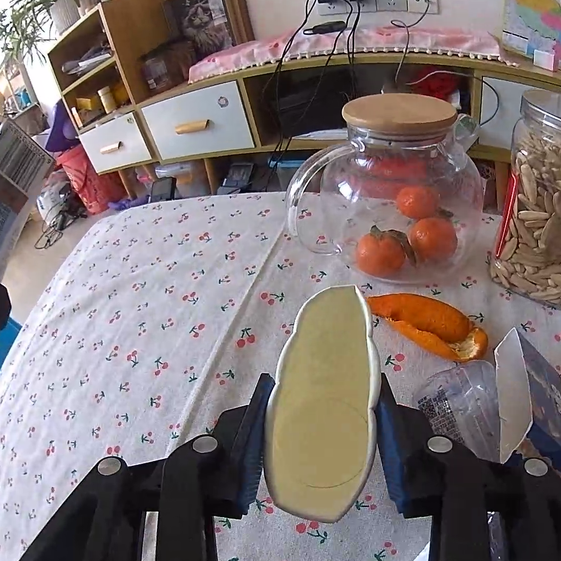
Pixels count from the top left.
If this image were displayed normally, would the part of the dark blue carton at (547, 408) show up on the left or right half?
right
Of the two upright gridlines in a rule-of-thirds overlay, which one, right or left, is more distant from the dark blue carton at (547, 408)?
left
